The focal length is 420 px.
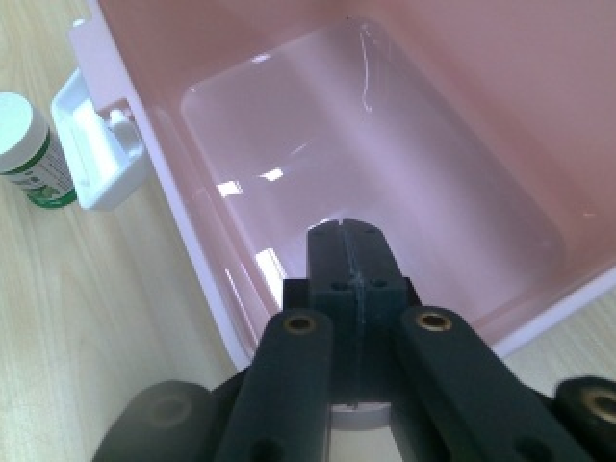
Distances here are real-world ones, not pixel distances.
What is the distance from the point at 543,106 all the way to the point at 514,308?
0.10m

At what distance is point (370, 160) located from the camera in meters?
0.23

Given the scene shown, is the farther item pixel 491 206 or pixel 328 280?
pixel 491 206

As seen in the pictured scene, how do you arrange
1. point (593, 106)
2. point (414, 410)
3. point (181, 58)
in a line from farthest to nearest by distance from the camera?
point (181, 58), point (593, 106), point (414, 410)

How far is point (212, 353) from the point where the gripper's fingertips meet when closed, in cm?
11.8

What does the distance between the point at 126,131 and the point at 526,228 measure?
19.3cm

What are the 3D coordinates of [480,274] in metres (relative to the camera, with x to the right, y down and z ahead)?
(0.084, 0.021, 0.204)

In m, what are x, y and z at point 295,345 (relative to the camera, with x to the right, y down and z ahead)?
(-0.002, 0.018, 0.067)

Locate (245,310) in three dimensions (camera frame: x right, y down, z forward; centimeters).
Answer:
(-3.2, 4.0, 21.1)

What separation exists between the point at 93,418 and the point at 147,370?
0.03 m

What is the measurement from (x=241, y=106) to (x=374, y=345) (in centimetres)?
20.9

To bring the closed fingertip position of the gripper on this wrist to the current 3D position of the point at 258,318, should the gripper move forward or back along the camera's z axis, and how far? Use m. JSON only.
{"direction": "forward", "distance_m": 0.096}

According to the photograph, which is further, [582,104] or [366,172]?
[366,172]

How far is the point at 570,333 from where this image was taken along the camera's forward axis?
195 millimetres

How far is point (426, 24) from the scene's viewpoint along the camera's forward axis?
0.814ft

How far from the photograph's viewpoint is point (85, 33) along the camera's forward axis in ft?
0.32

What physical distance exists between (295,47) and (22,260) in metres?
0.21

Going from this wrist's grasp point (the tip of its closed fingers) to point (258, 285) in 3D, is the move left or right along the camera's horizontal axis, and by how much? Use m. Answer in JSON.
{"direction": "left", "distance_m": 0.033}

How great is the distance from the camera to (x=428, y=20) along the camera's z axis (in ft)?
0.81

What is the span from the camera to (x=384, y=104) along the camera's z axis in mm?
248

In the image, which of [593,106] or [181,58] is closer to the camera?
[593,106]

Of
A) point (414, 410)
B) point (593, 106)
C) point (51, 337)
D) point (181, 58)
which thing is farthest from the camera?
point (181, 58)

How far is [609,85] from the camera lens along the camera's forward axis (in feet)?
0.57

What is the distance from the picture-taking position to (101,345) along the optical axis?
208 millimetres

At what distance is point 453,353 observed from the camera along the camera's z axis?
0.208 ft

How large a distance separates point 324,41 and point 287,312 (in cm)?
24.0

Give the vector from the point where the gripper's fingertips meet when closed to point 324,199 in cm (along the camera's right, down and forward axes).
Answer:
(0.1, -2.4, 11.5)
